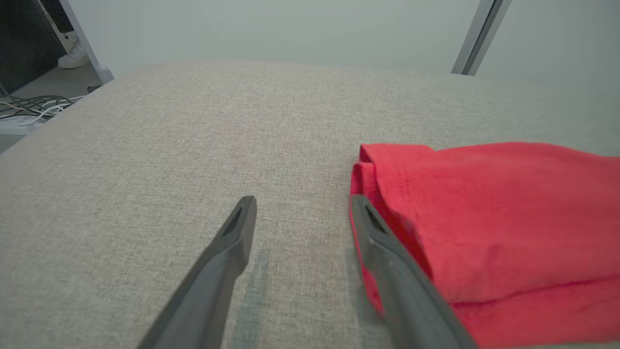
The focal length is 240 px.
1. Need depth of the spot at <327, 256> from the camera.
0.131 m
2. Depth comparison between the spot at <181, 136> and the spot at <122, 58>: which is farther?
the spot at <122, 58>
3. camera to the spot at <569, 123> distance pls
0.223 m
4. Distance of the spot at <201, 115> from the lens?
0.232 m
